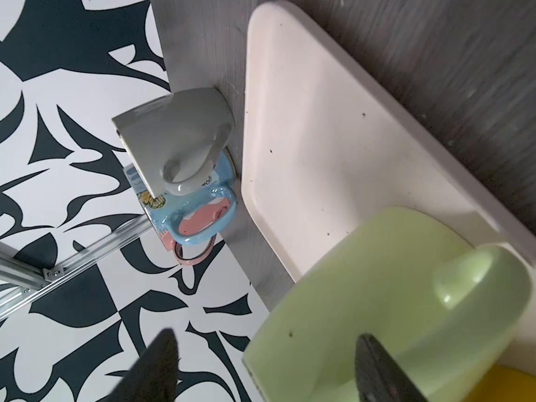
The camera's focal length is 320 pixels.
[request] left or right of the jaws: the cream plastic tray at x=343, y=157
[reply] right
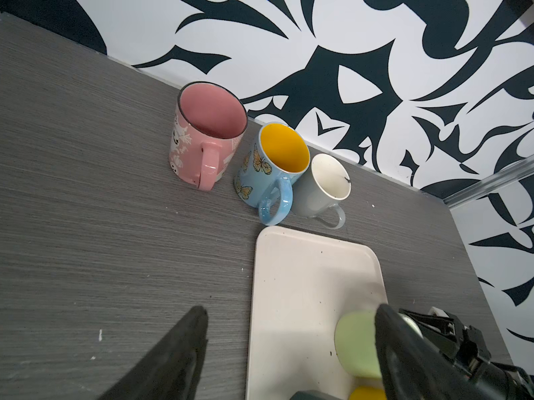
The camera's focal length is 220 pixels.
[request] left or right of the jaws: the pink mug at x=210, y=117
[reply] left
